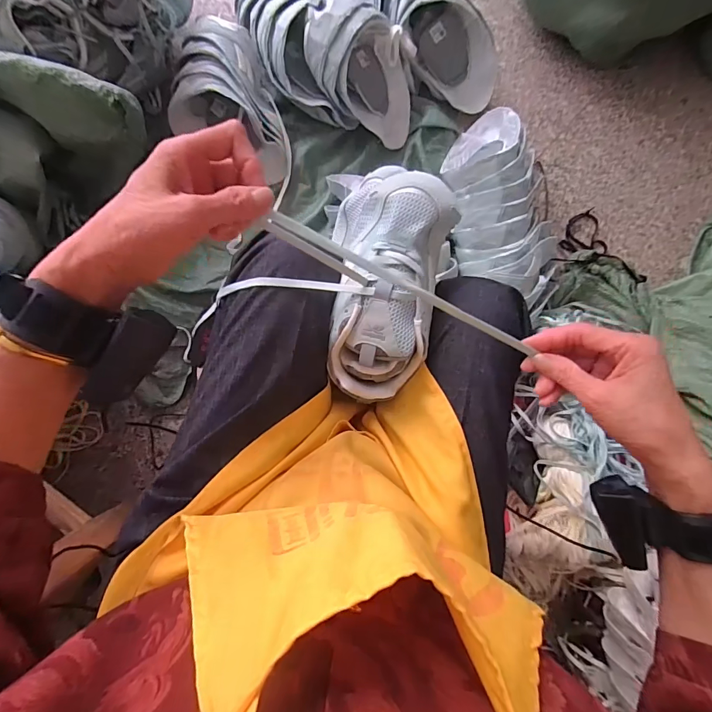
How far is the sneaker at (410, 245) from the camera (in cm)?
43.5
